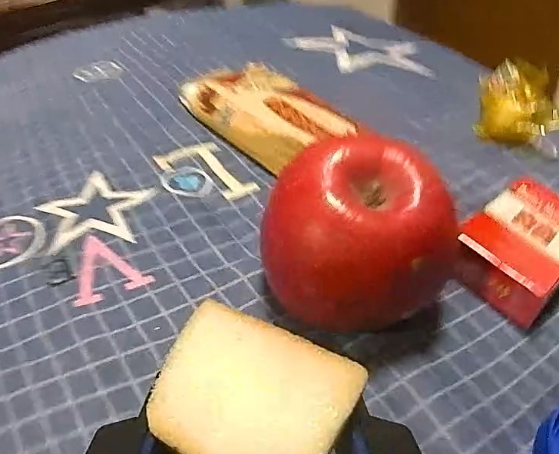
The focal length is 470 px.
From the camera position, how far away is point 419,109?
344 millimetres

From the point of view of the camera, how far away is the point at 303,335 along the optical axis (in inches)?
7.04

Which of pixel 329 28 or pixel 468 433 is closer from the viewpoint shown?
pixel 468 433

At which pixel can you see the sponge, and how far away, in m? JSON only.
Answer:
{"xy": [254, 405], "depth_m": 0.082}

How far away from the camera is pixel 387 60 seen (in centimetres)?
42.9

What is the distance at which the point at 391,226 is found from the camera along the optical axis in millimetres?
149

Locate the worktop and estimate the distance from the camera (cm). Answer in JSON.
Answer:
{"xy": [24, 355], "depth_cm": 16.1}

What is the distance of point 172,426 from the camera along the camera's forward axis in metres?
0.081

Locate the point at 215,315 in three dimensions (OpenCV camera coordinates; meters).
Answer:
(-0.013, 0.018, 0.094)

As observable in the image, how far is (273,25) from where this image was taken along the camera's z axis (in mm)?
498

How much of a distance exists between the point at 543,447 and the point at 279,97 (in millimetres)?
239

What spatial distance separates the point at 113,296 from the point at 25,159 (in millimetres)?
148

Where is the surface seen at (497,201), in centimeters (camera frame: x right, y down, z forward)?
(11.1, -1.4, 22.1)

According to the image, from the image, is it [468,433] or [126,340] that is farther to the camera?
[126,340]

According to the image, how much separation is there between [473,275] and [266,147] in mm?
130

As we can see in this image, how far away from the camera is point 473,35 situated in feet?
5.808

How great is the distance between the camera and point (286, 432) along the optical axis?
0.079m

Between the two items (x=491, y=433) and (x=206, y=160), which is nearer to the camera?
(x=491, y=433)

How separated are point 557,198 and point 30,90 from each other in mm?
407
